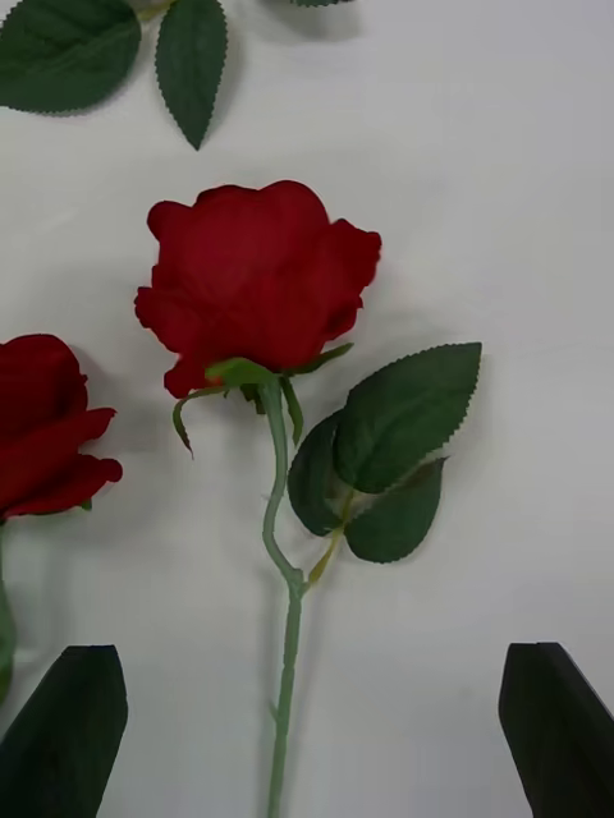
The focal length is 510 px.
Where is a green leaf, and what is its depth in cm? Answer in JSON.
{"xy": [384, 427], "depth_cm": 18.8}
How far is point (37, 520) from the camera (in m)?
0.228
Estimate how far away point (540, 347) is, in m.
0.204
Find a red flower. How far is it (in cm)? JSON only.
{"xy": [275, 276], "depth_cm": 15.2}
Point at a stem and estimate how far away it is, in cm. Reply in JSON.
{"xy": [271, 396], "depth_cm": 18.2}
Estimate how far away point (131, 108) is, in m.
0.216
